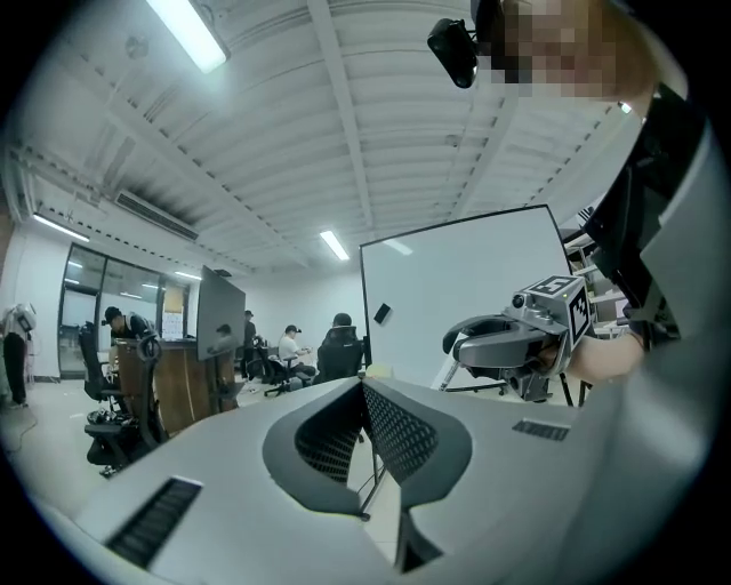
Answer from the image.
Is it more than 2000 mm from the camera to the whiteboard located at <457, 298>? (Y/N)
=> N
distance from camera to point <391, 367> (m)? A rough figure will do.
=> 0.90
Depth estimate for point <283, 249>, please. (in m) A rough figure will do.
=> 3.33
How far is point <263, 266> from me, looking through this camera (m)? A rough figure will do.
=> 4.61
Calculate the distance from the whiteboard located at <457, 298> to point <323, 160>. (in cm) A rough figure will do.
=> 194
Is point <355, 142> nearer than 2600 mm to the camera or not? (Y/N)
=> Y
